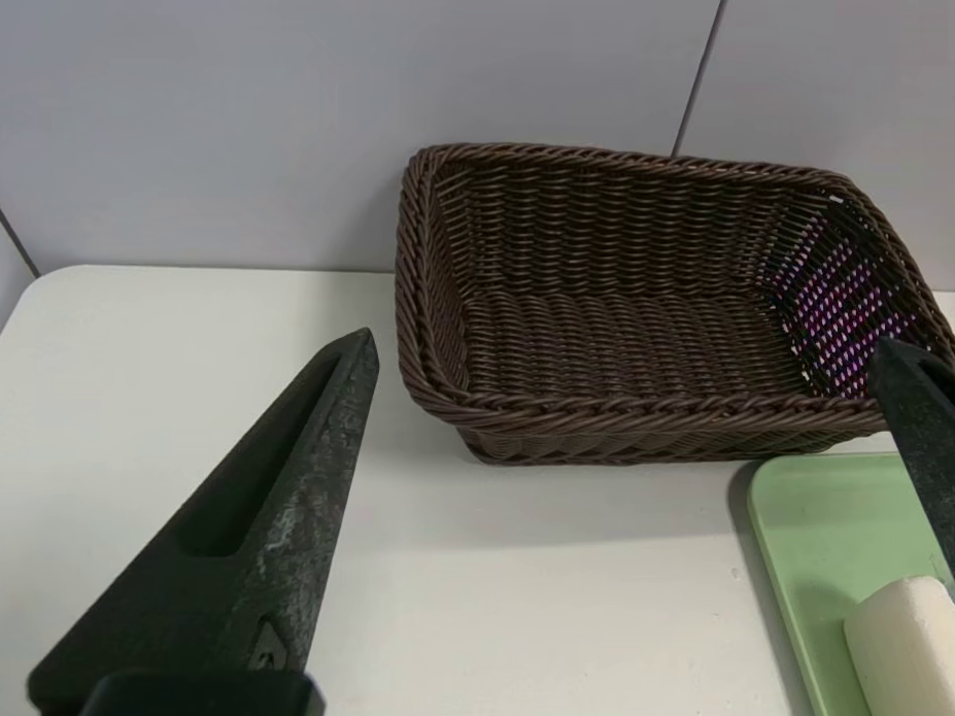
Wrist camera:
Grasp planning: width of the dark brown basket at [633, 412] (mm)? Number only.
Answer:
191
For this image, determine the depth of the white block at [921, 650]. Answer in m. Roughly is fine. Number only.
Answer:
0.29
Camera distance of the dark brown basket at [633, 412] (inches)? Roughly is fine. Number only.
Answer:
12
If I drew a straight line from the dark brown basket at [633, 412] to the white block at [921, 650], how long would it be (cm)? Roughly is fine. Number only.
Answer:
17
